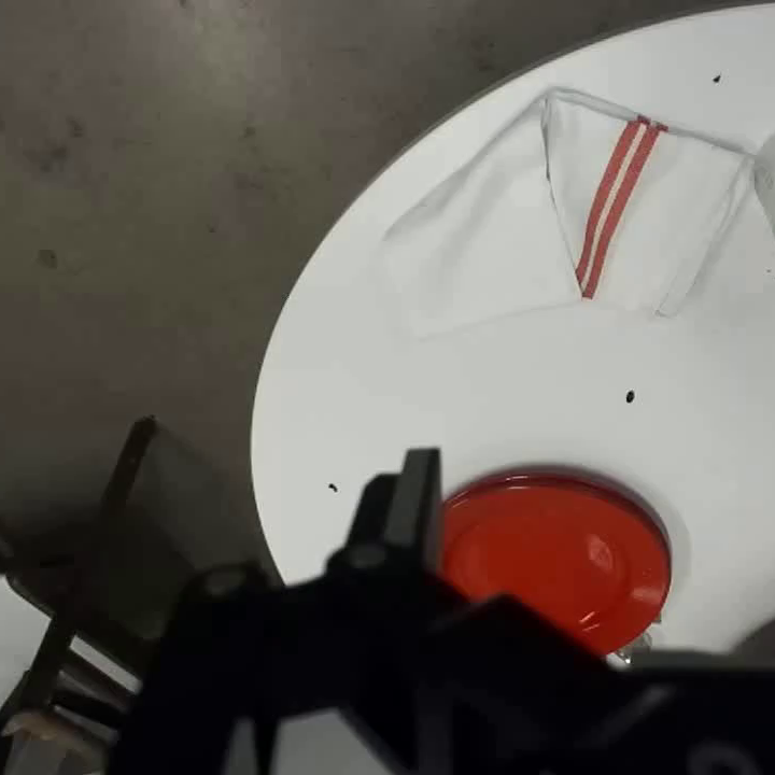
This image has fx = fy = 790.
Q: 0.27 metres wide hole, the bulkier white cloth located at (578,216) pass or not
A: yes
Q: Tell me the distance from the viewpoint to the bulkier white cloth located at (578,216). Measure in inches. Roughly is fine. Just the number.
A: 23
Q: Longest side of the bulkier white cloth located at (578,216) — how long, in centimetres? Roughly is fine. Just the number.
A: 26
